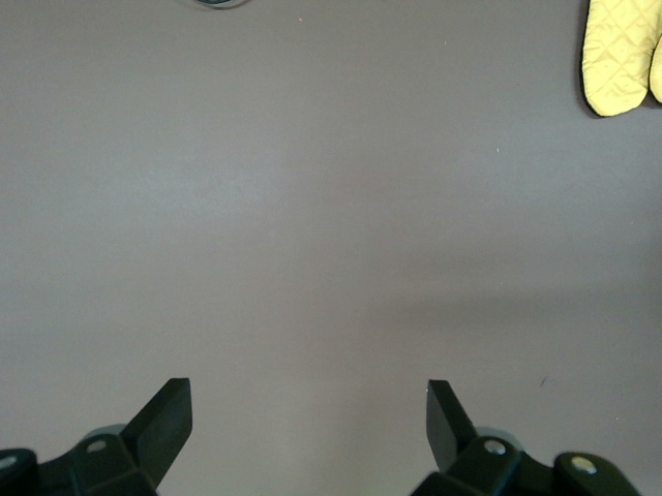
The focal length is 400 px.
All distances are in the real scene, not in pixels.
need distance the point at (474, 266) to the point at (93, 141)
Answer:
622 millimetres.
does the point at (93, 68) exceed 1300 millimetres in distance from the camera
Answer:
Nope.
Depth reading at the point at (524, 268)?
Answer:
630 millimetres.
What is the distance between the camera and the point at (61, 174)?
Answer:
618 millimetres.
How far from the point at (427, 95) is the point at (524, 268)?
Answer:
309 millimetres.
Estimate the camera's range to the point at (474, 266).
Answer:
630 millimetres.
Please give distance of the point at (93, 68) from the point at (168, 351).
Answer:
452 millimetres.
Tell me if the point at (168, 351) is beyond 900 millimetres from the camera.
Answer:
Nope.
